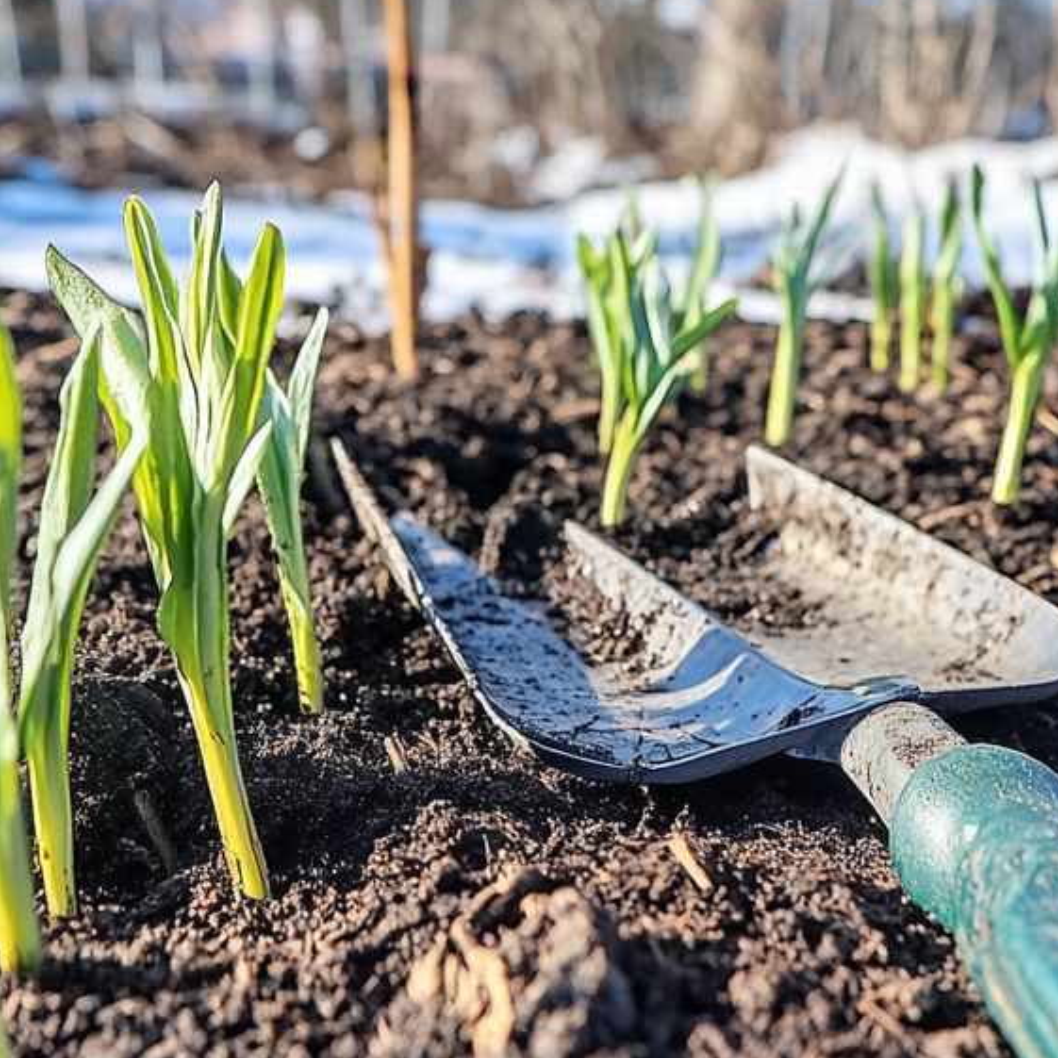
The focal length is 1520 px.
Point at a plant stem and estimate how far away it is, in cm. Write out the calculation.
Pixel: (221, 713)
Opposite edges: (197, 527), (249, 894)
Apparent span = sqrt((249 - 197)**2 + (894 - 527)**2) = 371 px
Physical span ~ 5.8 cm
Depth = focal length * physical span / apparent span = 1520 * 5.8 / 371 = 23.8 cm
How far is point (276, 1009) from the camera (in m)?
0.211
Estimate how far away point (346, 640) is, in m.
0.332
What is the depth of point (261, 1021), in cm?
20.9
